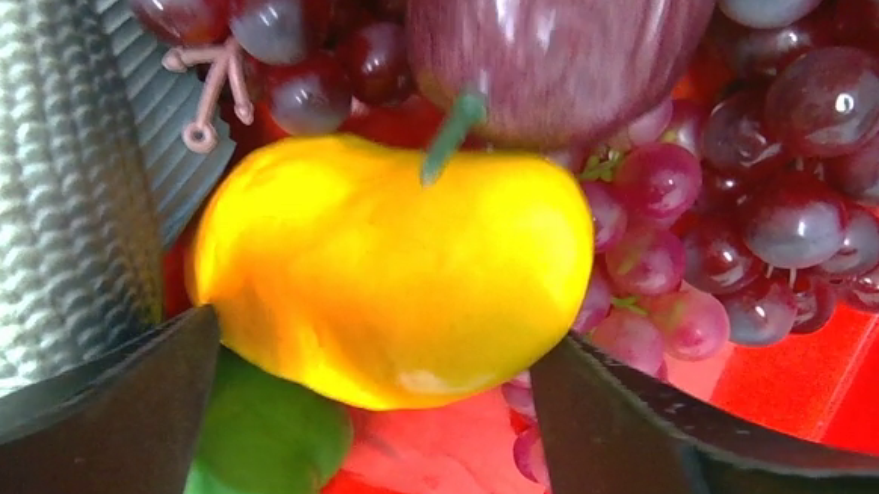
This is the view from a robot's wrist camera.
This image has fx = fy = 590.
Question: Lateral offset direction of the green pepper @ x=275, y=440 relative to the TCP: left or right?
Answer: Left, that's it.

Question: How far is the grey fish @ x=58, y=175 displaced sideways from the gripper fingers in centimetres?
Answer: Probably 6.1 centimetres to the left.

Question: camera to the grey fish @ x=58, y=175 distance pls
I need it in centimetres.
Answer: 11.6 centimetres.

